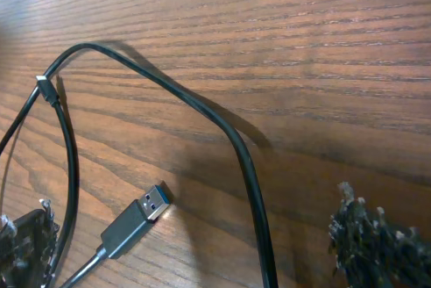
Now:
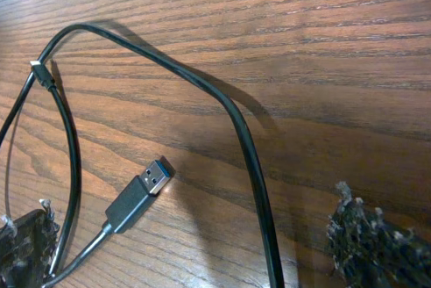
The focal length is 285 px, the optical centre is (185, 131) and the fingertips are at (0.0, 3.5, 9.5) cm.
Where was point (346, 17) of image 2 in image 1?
[353, 56]
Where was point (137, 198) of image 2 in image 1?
[135, 223]
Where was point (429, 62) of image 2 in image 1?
out of view
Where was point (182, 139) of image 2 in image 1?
[184, 165]
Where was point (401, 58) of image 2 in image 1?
[408, 100]
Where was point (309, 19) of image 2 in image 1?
[317, 55]
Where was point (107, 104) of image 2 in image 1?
[110, 124]
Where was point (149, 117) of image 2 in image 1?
[151, 140]
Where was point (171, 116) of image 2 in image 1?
[174, 141]
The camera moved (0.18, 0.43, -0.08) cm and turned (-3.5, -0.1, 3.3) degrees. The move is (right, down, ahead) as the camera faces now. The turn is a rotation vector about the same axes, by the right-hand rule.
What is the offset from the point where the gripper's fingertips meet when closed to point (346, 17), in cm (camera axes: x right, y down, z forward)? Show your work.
In image 1: (353, 56)
Lens distortion: small
Without the rotation = (353, 56) rotated by (3.5, 0.1, -3.3) degrees = (352, 27)
Disparity in y = 27 - 17 = 10 px
Pixels from centre = 27 - 131 = -104 px
Depth = (focal length * move down - pixels from centre * move ahead) / disparity = (285 * 0.43 - (-104) * (-0.08)) / 10 = (122.55 - 8.32) / 10 = 114.23 / 10 = 11.4 cm
Right of the camera = (x - centre x) * depth / focal length = (346 - 185) * 11.4 / 285 = 6.4 cm
Down from the camera = (y - centre y) * depth / focal length = (17 - 131) * 11.4 / 285 = -4.6 cm
Offset = (right, down, depth) - fingertips = (6.4, -4.6, 11.4) - (0.0, 3.5, 9.5) = (6.4, -8.1, 1.9) cm
Between the fingers? no
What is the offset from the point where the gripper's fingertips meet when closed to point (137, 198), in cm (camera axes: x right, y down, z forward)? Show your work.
In image 1: (135, 223)
Lens distortion: small
Without the rotation = (135, 223) rotated by (3.5, 0.1, -3.3) degrees = (141, 207)
Disparity in y = 207 - 198 = 9 px, too small to triangulate
Estimated depth ≈ 13.7 cm
Right of the camera = (x - centre x) * depth / focal length = (137 - 185) * 13.7 / 285 = -2.3 cm
Down from the camera = (y - centre y) * depth / focal length = (198 - 131) * 13.7 / 285 = 3.2 cm
Offset = (right, down, depth) - fingertips = (-2.3, 3.2, 13.7) - (0.0, 3.5, 9.5) = (-2.3, -0.3, 4.2) cm
Between the fingers? no
